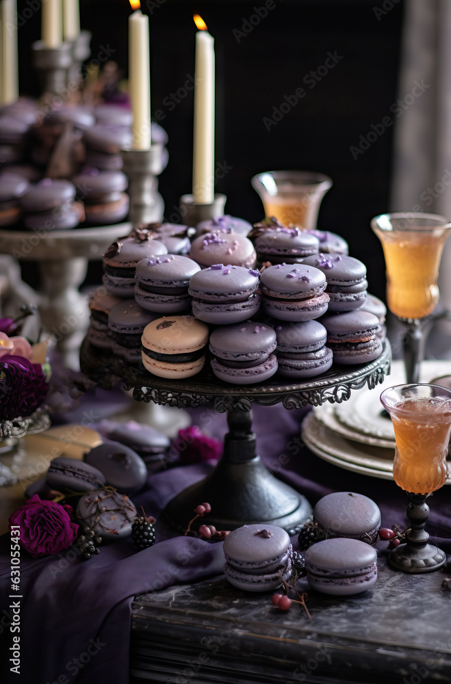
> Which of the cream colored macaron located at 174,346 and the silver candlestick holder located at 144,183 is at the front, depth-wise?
The cream colored macaron
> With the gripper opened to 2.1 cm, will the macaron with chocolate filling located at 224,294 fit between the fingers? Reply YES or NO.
NO
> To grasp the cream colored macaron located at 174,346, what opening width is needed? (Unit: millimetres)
50 mm
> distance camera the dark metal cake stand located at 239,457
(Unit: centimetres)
90.1 cm
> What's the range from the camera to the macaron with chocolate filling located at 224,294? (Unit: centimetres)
79.2 cm
